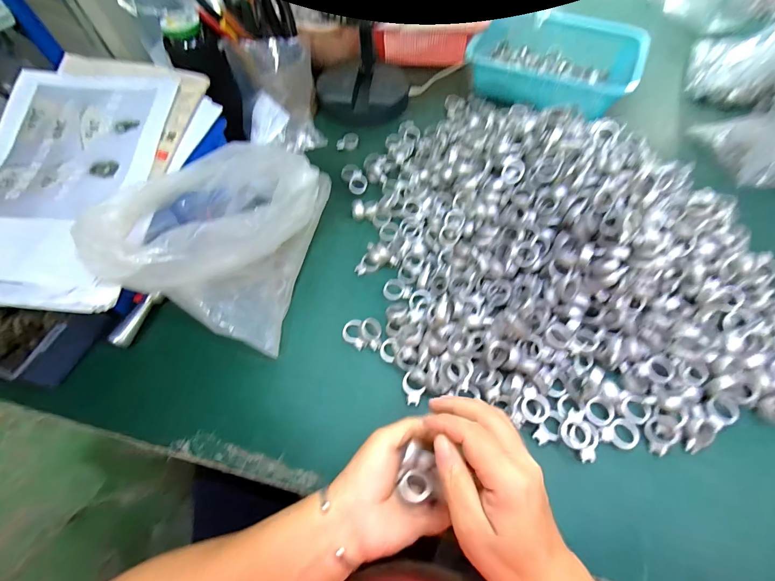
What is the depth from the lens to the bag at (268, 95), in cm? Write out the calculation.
Edges: (271, 38), (294, 151)
Real size across the line of sight ≈ 17.5 cm
Apparent size = √((294 − 271)² + (151 − 38)²) = 115 px
Focal length ≈ 350 px
Distance from the camera = focal length × real size / apparent size = 350 × 17.5 / 115 = 53.3 cm
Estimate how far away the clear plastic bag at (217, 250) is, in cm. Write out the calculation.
Edges: (75, 222), (286, 314)
Real size across the line of sight ≈ 27.0 cm
Apparent size = √((286 − 75)² + (314 − 222)²) = 230 px
Distance from the camera = focal length × real size / apparent size = 350 × 27.0 / 230 = 41.1 cm
